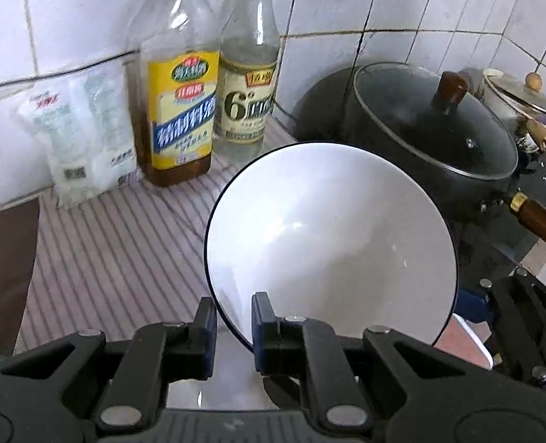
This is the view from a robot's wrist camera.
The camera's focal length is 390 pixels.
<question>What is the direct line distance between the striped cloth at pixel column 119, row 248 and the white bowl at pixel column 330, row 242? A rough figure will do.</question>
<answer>~0.25 meters</answer>
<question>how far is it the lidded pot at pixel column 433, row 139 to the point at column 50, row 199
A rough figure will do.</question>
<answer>It comes to 0.45 meters.</answer>
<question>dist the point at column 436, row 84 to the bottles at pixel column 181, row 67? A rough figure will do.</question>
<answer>0.36 meters or so.</answer>
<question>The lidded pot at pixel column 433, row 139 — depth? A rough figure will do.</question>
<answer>Looks like 0.41 meters.</answer>
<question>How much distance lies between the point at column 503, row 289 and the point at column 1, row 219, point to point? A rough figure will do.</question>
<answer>Somewhere around 0.46 meters.</answer>
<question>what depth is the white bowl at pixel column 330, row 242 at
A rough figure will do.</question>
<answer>The depth is 0.20 meters.</answer>
